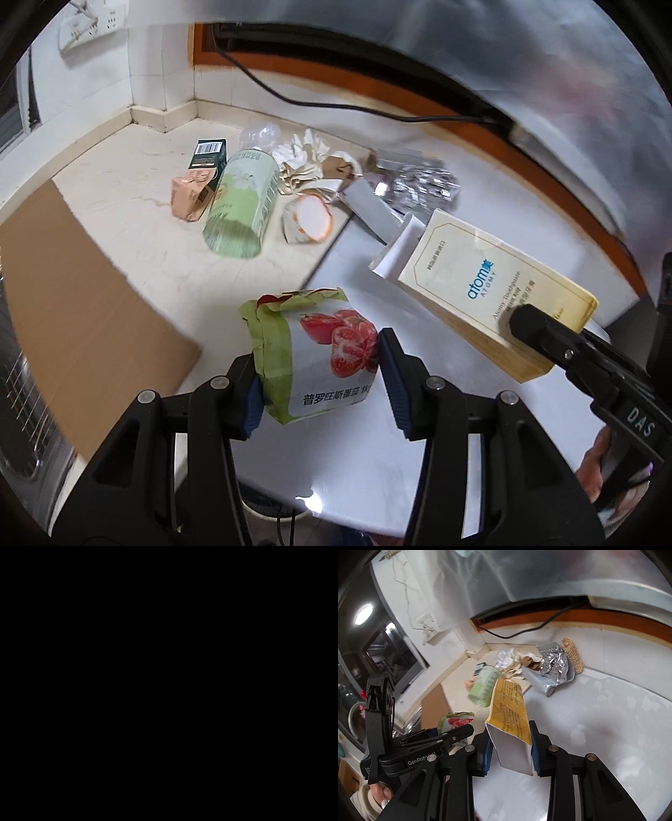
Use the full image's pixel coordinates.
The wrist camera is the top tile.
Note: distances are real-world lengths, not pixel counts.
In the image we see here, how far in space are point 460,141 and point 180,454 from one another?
1.392 feet

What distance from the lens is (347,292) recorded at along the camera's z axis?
237 millimetres

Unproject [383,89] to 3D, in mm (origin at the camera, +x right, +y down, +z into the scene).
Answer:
(65, -222, 265)

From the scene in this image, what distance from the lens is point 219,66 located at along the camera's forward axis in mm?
312

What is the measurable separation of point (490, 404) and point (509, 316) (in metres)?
0.06

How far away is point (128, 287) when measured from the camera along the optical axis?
0.18 m

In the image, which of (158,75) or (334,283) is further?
(158,75)

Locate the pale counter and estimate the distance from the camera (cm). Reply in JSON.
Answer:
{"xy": [126, 235], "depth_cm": 21.7}

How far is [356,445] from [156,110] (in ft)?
1.95

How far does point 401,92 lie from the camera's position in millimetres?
259

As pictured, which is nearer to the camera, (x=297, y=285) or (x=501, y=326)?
(x=501, y=326)

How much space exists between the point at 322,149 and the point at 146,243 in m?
0.23

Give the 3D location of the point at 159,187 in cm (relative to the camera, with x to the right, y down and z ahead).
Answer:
(-22.1, -10.1, 27.0)

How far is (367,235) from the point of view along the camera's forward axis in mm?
287

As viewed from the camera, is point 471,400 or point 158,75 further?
point 158,75

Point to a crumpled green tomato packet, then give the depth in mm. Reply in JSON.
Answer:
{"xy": [313, 355], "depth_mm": 93}

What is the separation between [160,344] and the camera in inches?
6.36

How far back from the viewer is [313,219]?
253 mm

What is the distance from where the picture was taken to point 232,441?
0.14 m
